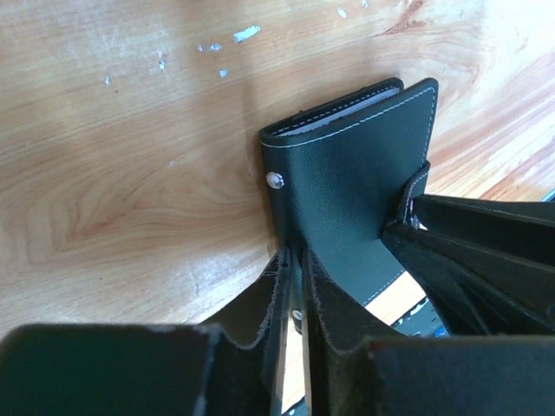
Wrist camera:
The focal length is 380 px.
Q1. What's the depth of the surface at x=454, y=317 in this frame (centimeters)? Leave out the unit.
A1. 14.3

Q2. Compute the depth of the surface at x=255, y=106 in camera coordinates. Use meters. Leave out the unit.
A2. 0.123

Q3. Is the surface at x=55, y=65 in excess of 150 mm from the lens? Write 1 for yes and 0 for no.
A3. 0

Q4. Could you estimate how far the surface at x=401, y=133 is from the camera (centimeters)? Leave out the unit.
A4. 15.0

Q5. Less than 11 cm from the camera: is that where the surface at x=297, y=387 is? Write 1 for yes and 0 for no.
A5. 0

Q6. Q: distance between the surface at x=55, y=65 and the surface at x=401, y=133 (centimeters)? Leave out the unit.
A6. 11.9

